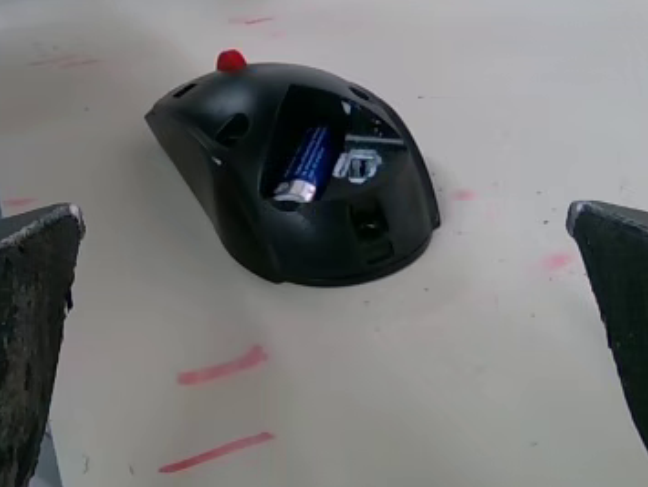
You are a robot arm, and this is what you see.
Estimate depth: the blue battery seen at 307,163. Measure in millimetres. 196 millimetres
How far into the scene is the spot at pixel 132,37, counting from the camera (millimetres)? 331 millimetres
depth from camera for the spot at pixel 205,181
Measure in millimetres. 207 millimetres
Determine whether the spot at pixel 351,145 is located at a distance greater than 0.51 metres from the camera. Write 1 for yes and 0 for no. 0
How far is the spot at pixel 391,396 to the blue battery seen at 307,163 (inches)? 3 inches
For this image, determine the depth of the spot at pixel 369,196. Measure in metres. 0.19 metres
